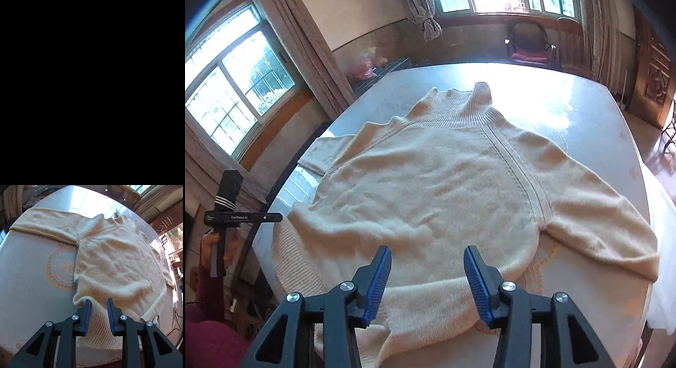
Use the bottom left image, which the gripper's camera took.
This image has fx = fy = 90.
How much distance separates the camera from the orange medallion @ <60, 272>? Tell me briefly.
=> That's 177 millimeters.
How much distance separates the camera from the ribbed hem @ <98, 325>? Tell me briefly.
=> That's 112 millimeters.
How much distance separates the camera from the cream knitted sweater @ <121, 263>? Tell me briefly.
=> That's 244 millimeters.
